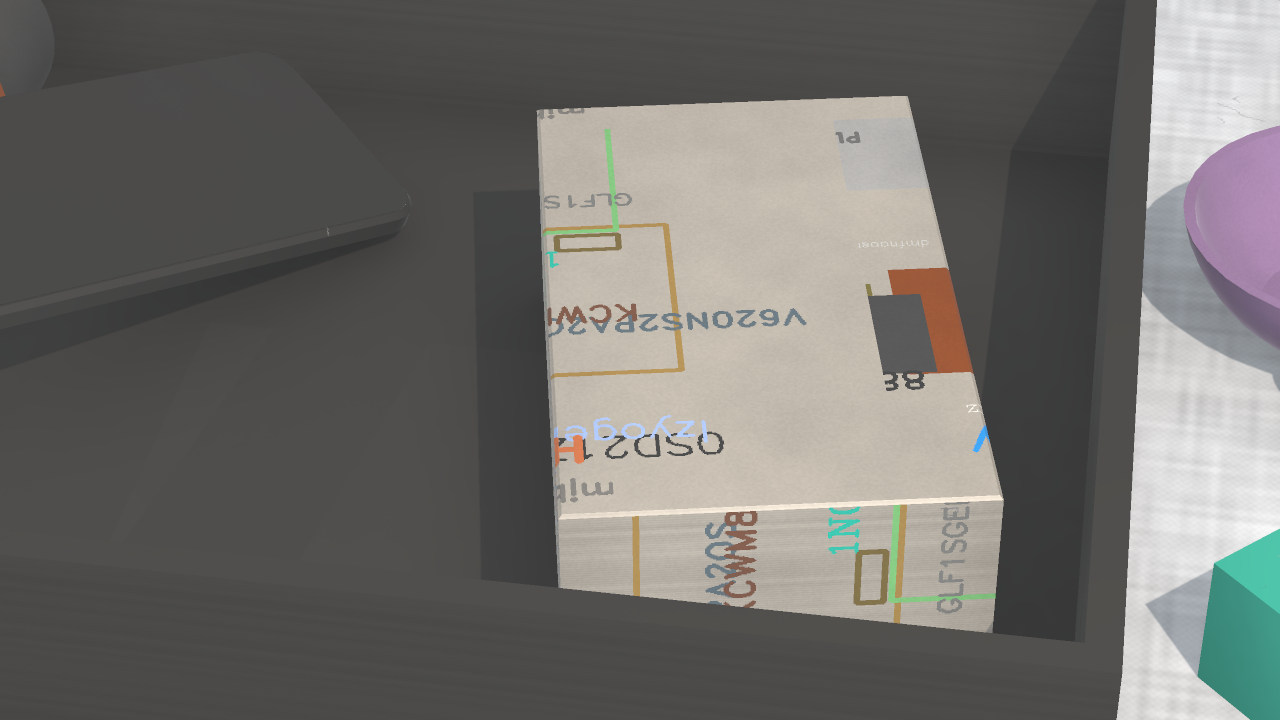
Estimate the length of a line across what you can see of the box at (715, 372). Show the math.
Actual span ≈ 9.7 cm
Edges: (548, 379), (970, 363)
Span in the image = sqrt((970 - 548)^2 + (379 - 363)^2) = 422 px
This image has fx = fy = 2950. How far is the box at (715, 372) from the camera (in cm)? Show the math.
Distance from the camera = focal length * actual span / span in the image = 2950 * 9.7 / 422 = 67.8 cm
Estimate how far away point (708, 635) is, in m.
0.593
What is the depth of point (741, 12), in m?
0.845
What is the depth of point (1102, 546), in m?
0.611
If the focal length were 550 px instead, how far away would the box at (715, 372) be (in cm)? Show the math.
Distance from the camera = focal length * actual span / span in the image = 550 * 9.7 / 422 = 12.6 cm
